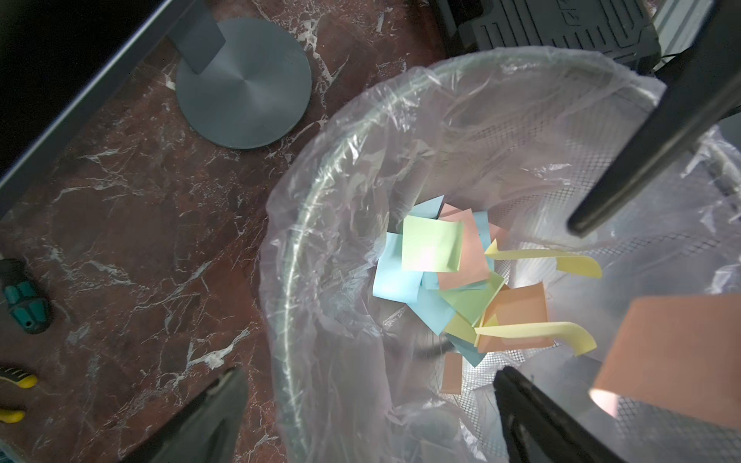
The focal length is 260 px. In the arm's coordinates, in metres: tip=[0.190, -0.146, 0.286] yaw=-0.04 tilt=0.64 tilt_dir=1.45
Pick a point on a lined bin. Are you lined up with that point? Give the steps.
Lined bin: pixel (299, 240)
Where the gripper would land if lowered vertically: (364, 339)
Error right in the image ≈ -0.028 m
Error up in the image ≈ 0.048 m
Image right, in the arm's axes = (cos(yaw), sin(yaw)) = (cos(-0.04), sin(-0.04)) = (0.999, -0.040)
Image up, in the arm's axes = (-sin(yaw), cos(yaw)) = (0.040, 0.999)
Move = error right · image right + error up · image up = -0.028 · (0.999, -0.040) + 0.048 · (0.040, 0.999) = (-0.026, 0.049) m
New position = tip + move = (0.190, -0.146) + (-0.026, 0.049) = (0.164, -0.097) m
Distance to move = √((-0.026)² + 0.049²) = 0.055 m
Lined up (within 0.02 m)? 0.055 ≥ 0.02, so no
